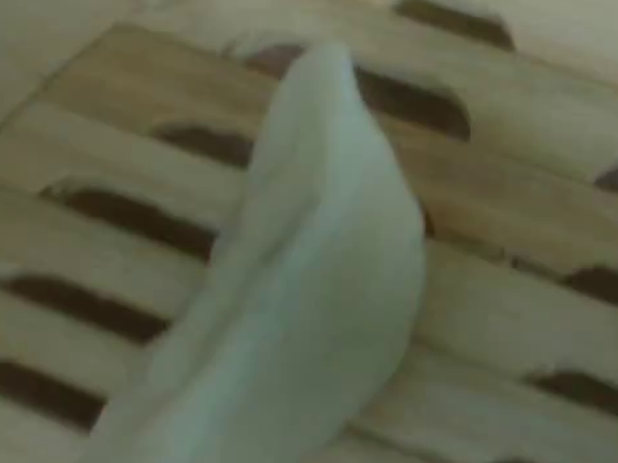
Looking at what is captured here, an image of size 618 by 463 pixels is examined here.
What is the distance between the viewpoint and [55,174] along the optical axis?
187 mm

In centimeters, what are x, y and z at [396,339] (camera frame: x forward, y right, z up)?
(16.3, 1.2, -1.5)

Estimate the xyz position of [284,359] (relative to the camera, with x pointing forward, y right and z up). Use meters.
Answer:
(0.163, -0.003, -0.018)

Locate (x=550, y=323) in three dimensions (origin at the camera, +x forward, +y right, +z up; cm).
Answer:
(16.2, 3.3, -1.3)

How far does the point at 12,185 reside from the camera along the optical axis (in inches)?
7.39

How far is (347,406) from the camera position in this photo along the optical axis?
163 mm

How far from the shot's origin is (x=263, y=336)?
0.163 m

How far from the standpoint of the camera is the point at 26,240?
0.184 m

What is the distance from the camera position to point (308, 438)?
0.163m

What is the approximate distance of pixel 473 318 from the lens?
0.539 ft

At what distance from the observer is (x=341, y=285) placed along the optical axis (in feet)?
0.537

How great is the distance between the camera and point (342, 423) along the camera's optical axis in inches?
6.41
